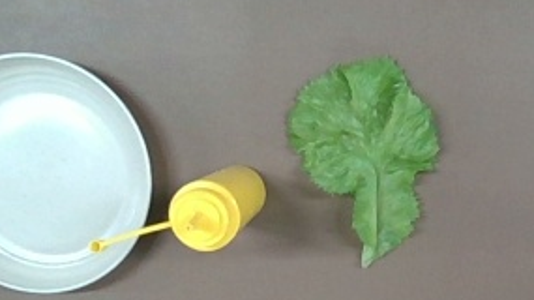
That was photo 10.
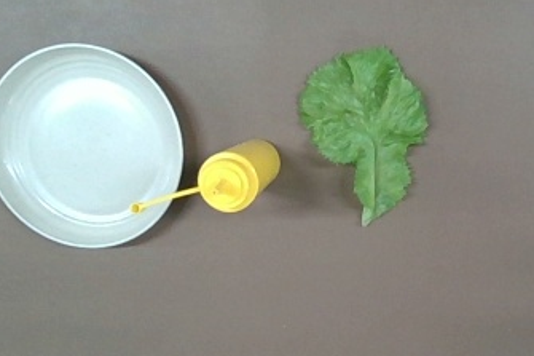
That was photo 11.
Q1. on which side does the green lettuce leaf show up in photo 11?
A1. right

